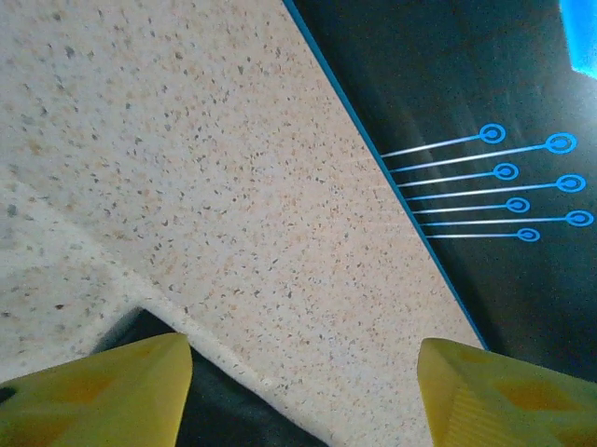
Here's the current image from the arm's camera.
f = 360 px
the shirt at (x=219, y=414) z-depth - 207 mm
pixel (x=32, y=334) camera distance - 149 mm
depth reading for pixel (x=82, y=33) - 164 mm
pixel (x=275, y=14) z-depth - 240 mm
